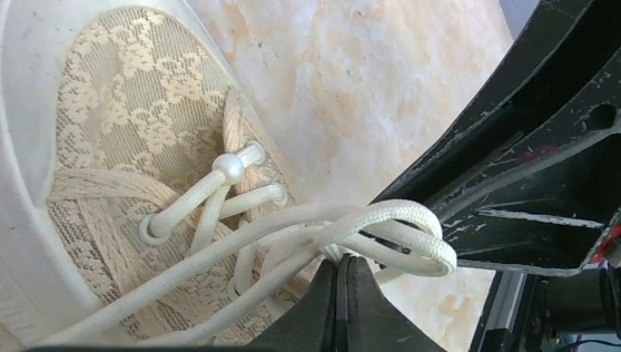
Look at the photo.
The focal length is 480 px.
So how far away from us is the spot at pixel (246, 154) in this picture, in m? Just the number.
0.156
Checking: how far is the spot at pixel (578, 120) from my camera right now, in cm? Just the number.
14.0
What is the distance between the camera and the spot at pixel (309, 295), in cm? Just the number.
10.8
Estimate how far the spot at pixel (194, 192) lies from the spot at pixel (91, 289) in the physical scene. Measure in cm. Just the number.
3.6
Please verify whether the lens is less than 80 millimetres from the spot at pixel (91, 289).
Nope.
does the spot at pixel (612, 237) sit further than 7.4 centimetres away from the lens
Yep.
